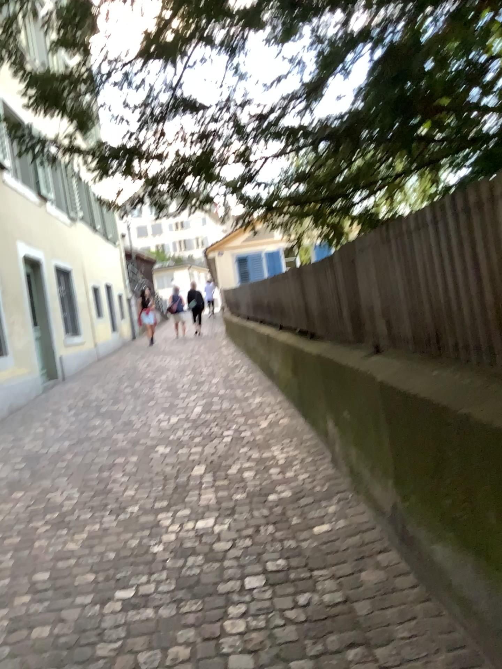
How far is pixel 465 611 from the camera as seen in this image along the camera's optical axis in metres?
1.88

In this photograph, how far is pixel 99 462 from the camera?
4.23 m

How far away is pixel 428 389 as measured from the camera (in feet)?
6.74

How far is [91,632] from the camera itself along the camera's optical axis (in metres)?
2.20

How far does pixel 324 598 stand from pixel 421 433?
0.86 m

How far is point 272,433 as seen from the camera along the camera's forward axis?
14.8ft

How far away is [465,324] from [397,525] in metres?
1.08

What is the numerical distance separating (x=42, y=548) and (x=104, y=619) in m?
0.93

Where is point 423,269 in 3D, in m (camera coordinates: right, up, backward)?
(0.68, 0.23, -2.19)

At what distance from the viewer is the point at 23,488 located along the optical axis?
155 inches

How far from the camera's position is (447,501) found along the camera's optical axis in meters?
1.89

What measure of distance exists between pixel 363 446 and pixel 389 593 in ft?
2.57

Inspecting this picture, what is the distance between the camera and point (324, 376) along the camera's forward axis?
3.71 metres

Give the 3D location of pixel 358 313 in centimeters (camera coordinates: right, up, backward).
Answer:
(61, 8, -314)

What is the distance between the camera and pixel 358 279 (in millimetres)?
3082

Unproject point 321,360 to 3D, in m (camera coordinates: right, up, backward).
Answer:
(0.48, -0.22, -3.74)
